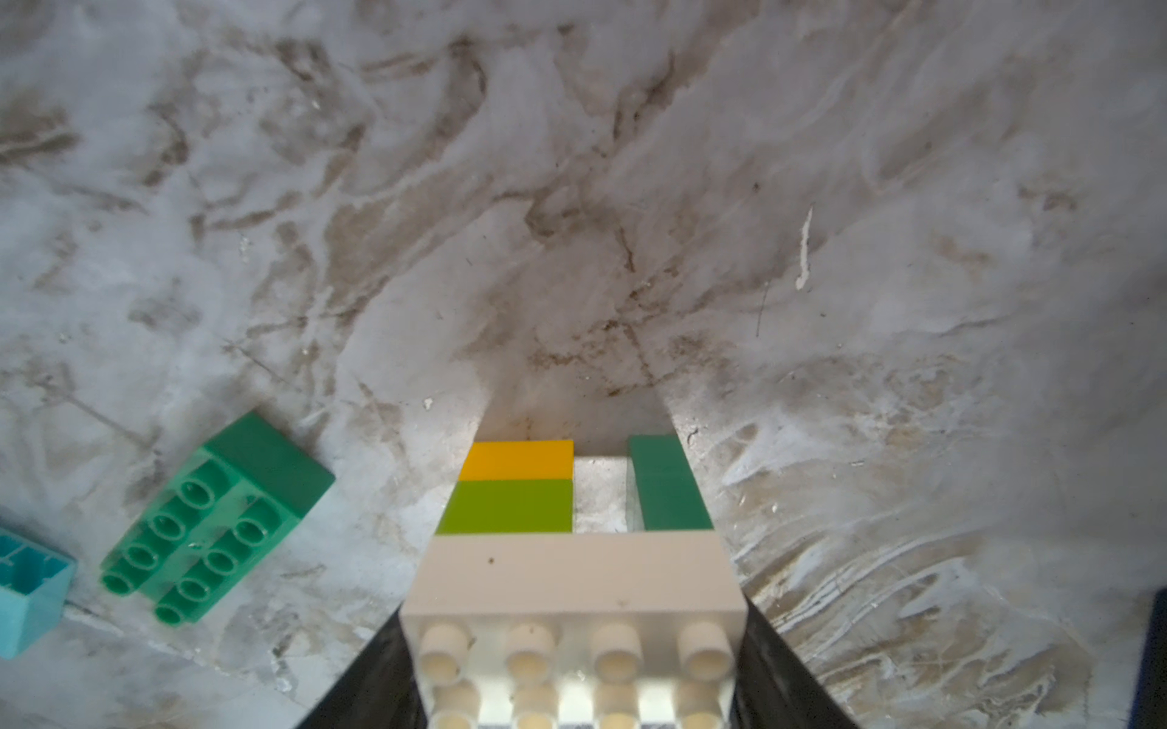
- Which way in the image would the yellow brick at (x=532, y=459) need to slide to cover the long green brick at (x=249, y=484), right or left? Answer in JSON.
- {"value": "left"}
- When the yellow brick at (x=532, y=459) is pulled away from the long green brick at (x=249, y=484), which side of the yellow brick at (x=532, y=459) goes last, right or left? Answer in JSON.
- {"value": "left"}
